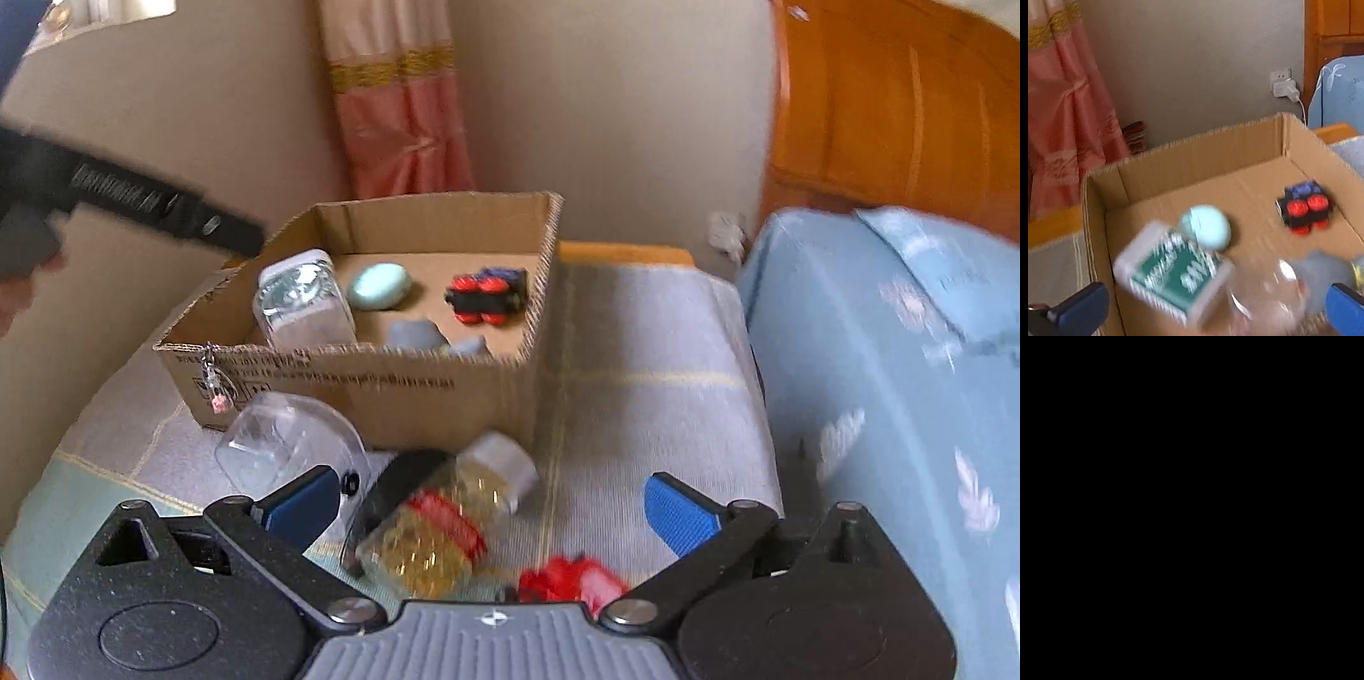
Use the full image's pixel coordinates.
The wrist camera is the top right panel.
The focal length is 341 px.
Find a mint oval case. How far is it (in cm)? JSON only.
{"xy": [1206, 225], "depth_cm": 32.7}
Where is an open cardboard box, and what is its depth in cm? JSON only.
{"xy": [1204, 155], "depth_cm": 39.1}
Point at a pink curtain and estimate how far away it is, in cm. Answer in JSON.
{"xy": [1049, 73], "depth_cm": 62.8}
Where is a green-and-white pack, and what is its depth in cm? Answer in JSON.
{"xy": [1174, 276], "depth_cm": 25.9}
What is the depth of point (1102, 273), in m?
0.274
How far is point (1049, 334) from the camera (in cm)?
7.8
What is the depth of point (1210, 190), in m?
0.403
